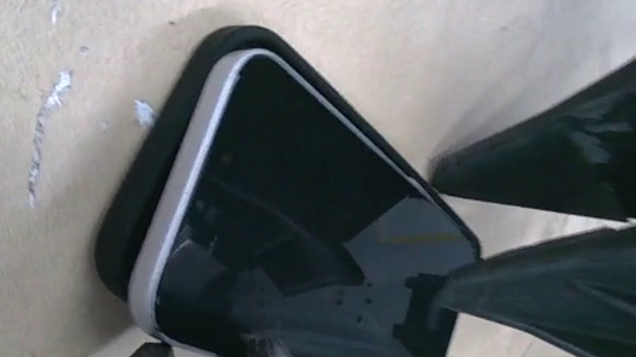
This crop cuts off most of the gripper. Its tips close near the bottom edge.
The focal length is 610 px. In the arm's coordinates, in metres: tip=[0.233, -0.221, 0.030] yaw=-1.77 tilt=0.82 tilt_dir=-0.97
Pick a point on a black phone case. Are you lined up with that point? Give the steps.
Black phone case: pixel (133, 206)
Where the gripper would land if lowered straight down: (198, 343)
Offset right in the picture: about -0.011 m
Offset up in the picture: about 0.034 m
Picture right, in the arm's axes = (cos(yaw), sin(yaw)) = (cos(-1.77), sin(-1.77)) = (-0.198, -0.980)
Picture up, in the arm's axes = (-sin(yaw), cos(yaw)) = (0.980, -0.198)
Move = offset right * picture right + offset up * picture up = -0.011 * (-0.198, -0.980) + 0.034 * (0.980, -0.198) = (0.035, 0.004) m
Goal = tip + move = (0.233, -0.221) + (0.035, 0.004) = (0.268, -0.217) m
Length of the move = sqrt(0.035^2 + 0.004^2) = 0.035 m
Lined up (within 0.02 m)? 0.035 >= 0.02, so no
